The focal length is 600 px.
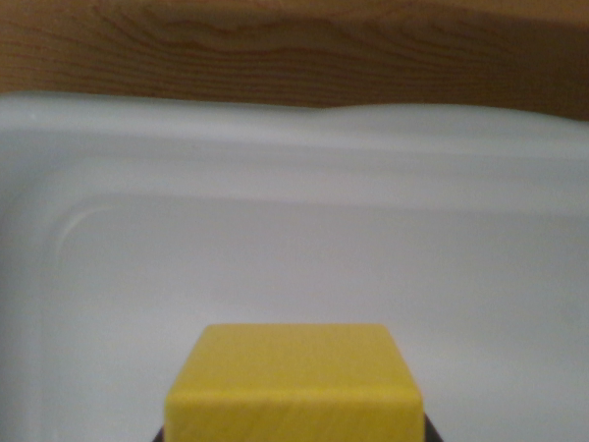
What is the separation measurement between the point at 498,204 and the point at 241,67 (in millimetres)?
196

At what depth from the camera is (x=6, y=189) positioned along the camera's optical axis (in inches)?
14.94

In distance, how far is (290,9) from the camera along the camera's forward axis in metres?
0.398

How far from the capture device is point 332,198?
40.7 cm

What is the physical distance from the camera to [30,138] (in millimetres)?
308

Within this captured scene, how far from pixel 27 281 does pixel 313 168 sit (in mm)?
209

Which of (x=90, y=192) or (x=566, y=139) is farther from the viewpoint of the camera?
(x=90, y=192)

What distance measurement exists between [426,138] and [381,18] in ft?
0.475

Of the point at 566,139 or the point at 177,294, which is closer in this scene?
the point at 566,139

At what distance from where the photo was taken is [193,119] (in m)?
0.289

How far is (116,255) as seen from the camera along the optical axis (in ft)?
1.351

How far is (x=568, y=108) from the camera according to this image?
415 millimetres

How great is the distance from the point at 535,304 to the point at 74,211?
32.2 cm

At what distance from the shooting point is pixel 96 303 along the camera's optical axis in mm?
416

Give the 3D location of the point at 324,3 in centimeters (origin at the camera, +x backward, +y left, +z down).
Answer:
(-39.8, -2.0, -14.3)

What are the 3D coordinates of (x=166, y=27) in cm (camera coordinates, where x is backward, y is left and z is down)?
(-40.1, 8.5, -12.7)

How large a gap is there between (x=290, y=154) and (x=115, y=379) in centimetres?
19.9

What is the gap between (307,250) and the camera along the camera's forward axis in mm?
412

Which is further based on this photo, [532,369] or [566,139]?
[532,369]

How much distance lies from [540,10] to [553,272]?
0.576 ft

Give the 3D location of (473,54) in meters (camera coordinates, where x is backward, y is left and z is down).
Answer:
(-0.406, -0.120, -0.112)
